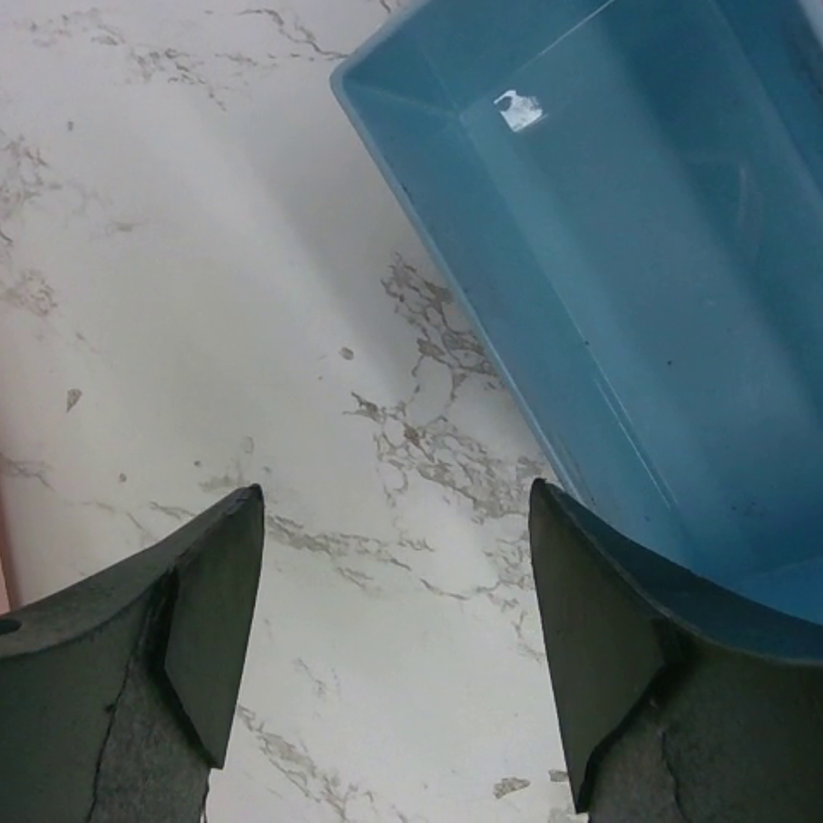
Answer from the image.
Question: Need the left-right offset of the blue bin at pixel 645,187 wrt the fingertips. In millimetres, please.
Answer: Right: 66 mm

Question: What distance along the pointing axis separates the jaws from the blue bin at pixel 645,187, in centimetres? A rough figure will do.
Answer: About 8 cm

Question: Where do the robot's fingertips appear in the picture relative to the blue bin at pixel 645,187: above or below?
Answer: Below

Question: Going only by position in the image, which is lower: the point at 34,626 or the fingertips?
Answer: The point at 34,626

